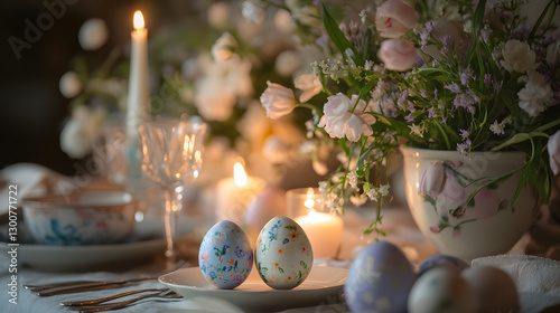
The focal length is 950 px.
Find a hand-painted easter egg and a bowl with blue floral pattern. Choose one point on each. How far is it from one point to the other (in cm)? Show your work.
Hand-painted easter egg: pixel (282, 254), depth ≈ 86.0 cm
Bowl with blue floral pattern: pixel (81, 218), depth ≈ 103.0 cm
Offset in the image plane ≈ 21.9 cm
Depth offset = 103.0 - 86.0 = 17.0 cm
Straight-line distance = sqrt(offset in the image plane^2 + depth offset^2) = sqrt(21.9^2 + 17.0^2) = 27.7 cm
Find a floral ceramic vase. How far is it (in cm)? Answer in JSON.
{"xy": [468, 200], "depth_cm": 93.1}
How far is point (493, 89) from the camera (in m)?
0.91
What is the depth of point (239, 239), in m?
0.87
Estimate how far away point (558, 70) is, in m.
0.88
